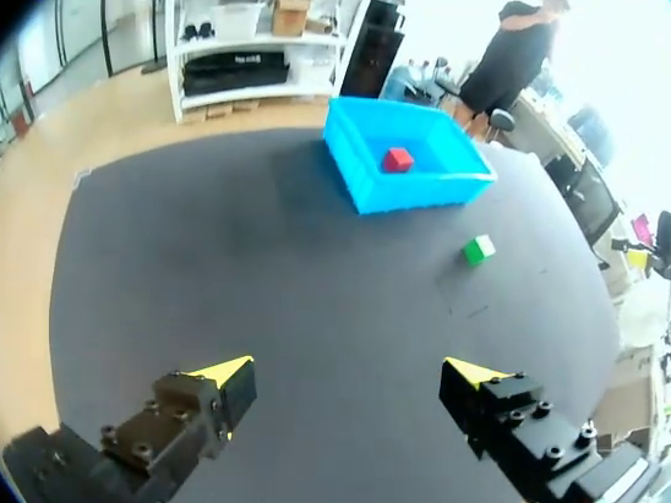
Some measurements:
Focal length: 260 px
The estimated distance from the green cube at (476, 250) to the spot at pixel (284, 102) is 180 cm.
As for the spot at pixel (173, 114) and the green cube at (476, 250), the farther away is the spot at pixel (173, 114).
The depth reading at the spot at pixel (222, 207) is 28 cm.
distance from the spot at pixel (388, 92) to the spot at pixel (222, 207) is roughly 213 cm
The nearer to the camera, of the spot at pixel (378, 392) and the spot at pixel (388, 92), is the spot at pixel (378, 392).
